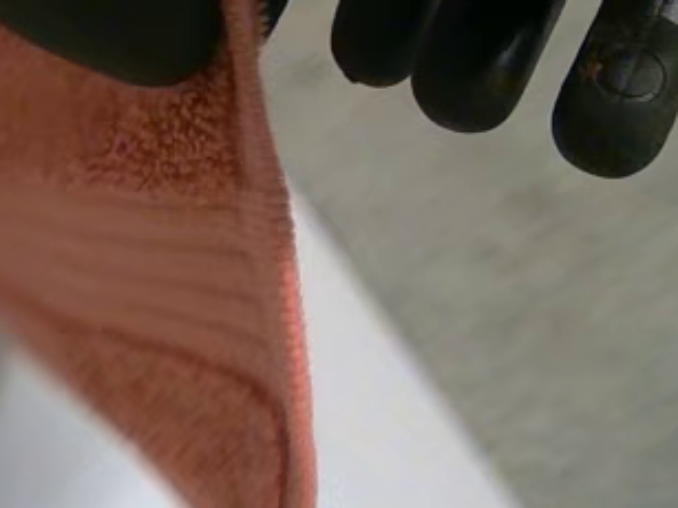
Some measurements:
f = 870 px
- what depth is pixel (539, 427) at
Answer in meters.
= 0.722
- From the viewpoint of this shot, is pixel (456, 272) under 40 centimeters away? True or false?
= false
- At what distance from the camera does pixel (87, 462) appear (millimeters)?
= 396
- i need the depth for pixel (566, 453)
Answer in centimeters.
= 72.2
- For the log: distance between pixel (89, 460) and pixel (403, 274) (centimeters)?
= 36.9
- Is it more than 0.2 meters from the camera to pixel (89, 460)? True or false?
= true
